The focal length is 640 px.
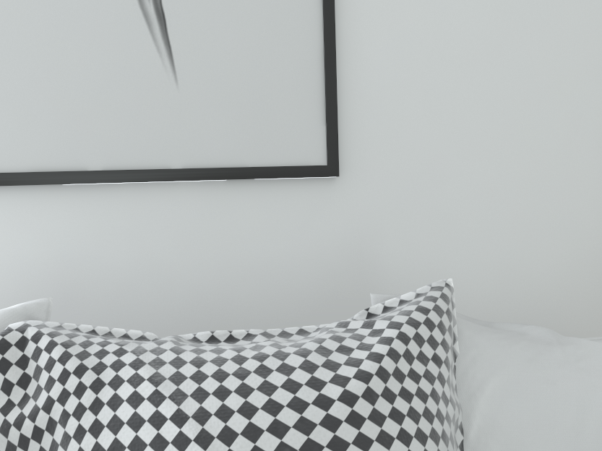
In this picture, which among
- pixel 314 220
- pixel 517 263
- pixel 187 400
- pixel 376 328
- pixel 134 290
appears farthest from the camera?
pixel 517 263

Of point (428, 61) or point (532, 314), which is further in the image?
point (532, 314)

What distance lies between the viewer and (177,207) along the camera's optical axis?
40.7 inches

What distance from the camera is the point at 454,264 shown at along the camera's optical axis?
3.88 feet

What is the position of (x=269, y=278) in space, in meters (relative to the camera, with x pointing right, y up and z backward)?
(-0.05, -0.09, -1.08)

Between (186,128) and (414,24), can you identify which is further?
(414,24)

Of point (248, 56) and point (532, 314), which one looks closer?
point (248, 56)

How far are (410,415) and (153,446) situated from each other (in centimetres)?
25

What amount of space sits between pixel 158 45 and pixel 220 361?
0.57 metres

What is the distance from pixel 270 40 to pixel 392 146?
11.0 inches

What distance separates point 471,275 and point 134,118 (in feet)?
2.17

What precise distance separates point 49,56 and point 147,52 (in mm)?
147

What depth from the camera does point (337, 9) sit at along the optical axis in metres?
1.10

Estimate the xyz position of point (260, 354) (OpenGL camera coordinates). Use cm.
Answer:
(-4, -13, -66)

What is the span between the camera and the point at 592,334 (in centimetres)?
128

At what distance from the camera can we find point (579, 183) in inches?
49.2

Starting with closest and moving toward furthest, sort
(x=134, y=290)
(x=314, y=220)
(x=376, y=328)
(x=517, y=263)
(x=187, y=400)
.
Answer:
(x=187, y=400) → (x=376, y=328) → (x=134, y=290) → (x=314, y=220) → (x=517, y=263)

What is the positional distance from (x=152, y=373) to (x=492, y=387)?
37 cm

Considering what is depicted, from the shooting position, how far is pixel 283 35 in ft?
3.49

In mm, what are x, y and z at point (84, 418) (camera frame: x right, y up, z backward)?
(-203, -181, -592)

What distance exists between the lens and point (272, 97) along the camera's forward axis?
106 centimetres

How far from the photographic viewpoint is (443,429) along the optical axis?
645 mm

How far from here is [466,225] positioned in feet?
3.89
